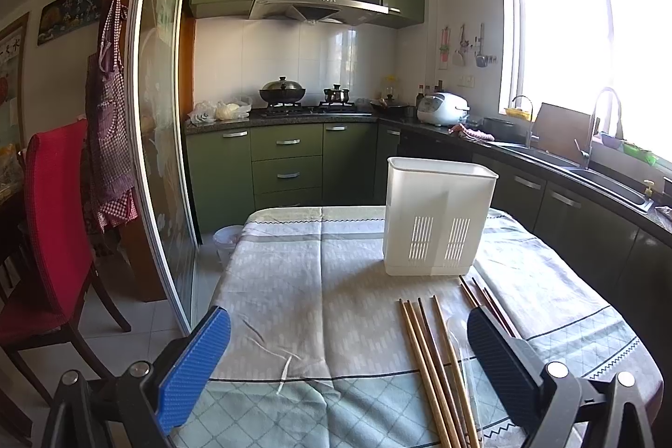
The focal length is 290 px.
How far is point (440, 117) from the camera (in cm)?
157.5
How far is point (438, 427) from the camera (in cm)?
19.9
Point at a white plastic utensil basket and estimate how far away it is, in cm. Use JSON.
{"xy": [437, 201], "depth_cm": 35.0}
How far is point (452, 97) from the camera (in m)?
1.576
